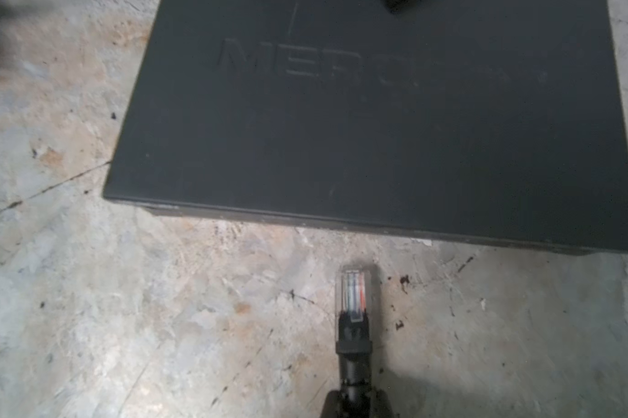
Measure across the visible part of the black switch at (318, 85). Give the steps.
True size ≈ 16.1 cm
Edge pixels: (140, 68), (623, 115)
Apparent size = sqrt((623 - 140)^2 + (115 - 68)^2) = 485 px
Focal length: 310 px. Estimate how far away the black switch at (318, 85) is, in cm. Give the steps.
Distance from the camera = focal length * true size / apparent size = 310 * 16.1 / 485 = 10.3 cm
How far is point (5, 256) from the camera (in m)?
0.108
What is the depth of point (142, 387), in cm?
9.9
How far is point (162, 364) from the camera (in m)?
0.101
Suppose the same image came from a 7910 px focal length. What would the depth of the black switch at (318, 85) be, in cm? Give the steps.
Distance from the camera = focal length * true size / apparent size = 7910 * 16.1 / 485 = 262.6 cm
